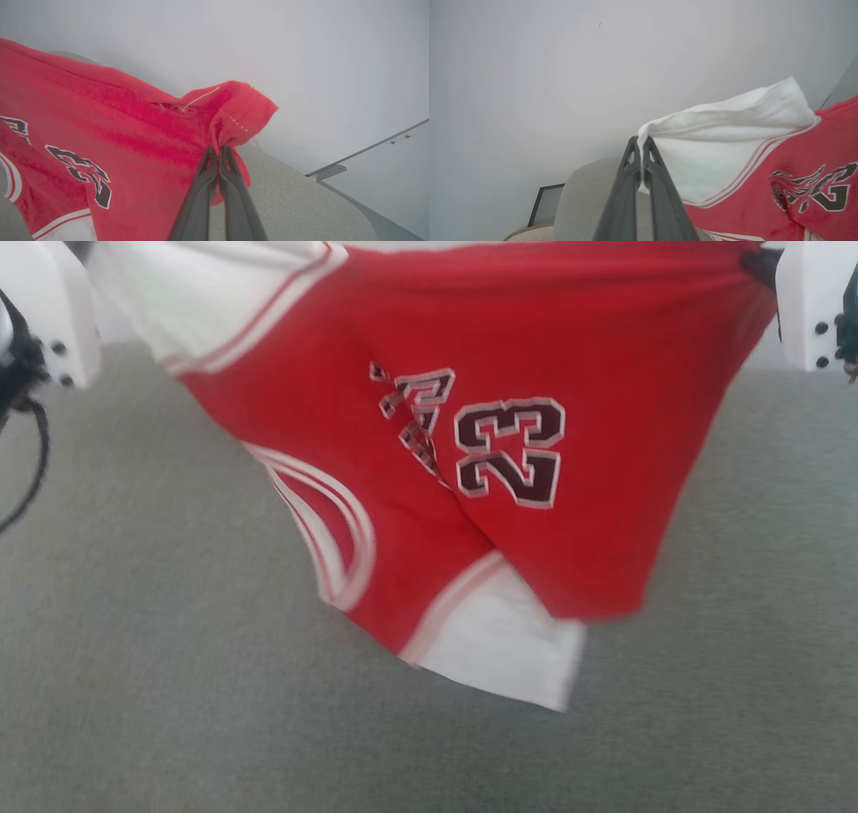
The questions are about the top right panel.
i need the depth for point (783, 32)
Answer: Roughly 41.2 cm.
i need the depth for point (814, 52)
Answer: Roughly 44.6 cm.
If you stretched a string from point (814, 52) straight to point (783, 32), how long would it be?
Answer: ~14.0 cm
